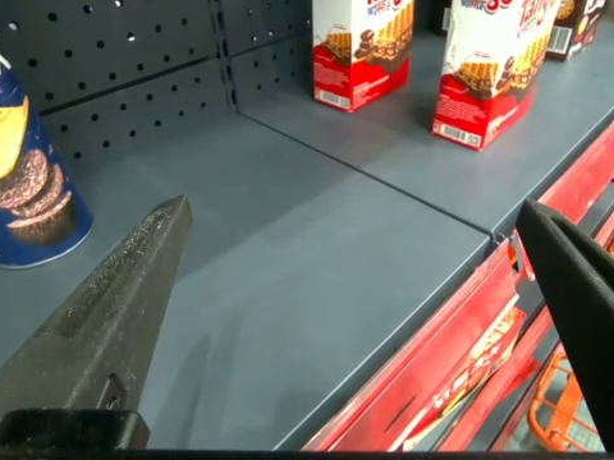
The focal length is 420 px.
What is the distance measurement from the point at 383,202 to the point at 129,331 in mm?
234

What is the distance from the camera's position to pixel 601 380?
8.5 centimetres

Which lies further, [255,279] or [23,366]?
[255,279]

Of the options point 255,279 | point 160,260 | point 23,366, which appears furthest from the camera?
point 255,279

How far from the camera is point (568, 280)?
98mm

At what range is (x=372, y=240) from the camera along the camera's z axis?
271mm

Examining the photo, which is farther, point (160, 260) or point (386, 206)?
point (386, 206)

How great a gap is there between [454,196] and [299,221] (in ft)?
0.385

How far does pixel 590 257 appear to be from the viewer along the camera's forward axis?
98mm

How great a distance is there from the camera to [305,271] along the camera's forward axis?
0.257m

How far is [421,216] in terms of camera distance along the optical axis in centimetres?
28.7

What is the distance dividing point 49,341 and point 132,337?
0.051 feet

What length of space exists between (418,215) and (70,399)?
251mm

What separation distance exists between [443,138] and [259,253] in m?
0.208

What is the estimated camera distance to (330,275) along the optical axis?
255mm

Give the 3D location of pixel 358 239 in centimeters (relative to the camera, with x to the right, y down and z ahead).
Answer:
(3.4, 0.6, 27.2)

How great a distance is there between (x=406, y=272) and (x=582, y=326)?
16.4 cm

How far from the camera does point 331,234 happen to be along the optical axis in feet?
0.905

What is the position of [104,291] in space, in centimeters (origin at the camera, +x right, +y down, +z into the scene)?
(-4.3, 1.3, 9.0)

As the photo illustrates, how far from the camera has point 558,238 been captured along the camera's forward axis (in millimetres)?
104

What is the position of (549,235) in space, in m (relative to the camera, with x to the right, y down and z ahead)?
(0.064, 0.002, 0.107)

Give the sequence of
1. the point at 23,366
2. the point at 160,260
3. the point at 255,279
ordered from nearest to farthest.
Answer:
1. the point at 23,366
2. the point at 160,260
3. the point at 255,279
